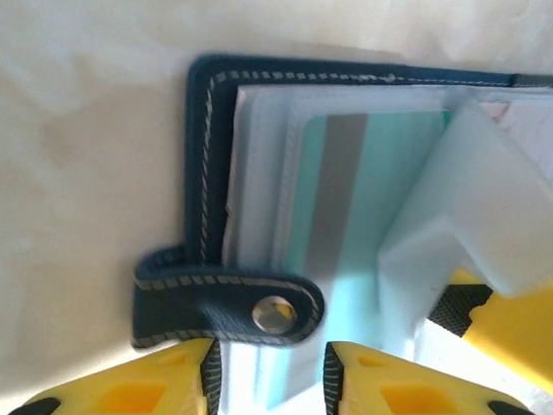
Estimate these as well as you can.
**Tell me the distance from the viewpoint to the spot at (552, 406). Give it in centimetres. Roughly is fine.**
38

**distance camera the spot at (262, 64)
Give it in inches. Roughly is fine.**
3

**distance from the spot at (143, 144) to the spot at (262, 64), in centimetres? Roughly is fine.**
3

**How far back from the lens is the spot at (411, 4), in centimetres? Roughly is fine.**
10

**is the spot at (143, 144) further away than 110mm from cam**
No

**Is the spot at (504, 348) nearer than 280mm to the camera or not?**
Yes

